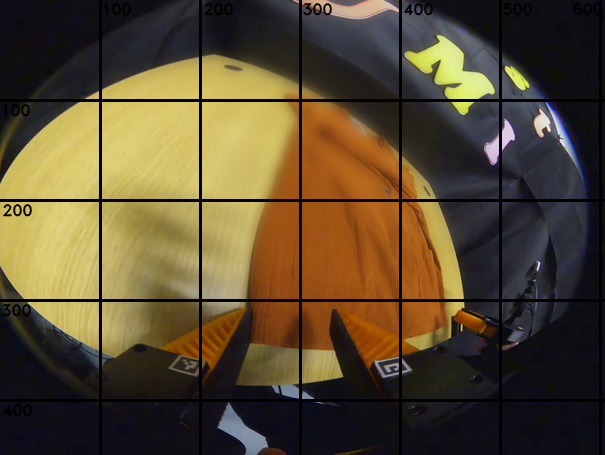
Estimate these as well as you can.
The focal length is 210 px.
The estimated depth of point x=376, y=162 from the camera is 0.368m.
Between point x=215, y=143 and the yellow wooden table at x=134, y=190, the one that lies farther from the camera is point x=215, y=143.
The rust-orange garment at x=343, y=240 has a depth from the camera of 0.215m.
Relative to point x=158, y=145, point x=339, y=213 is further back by 0.090m.
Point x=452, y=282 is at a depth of 0.490m.
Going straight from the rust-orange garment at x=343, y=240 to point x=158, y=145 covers 0.222m.
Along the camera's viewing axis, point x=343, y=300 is 0.178m out.
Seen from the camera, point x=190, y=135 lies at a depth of 0.168m.
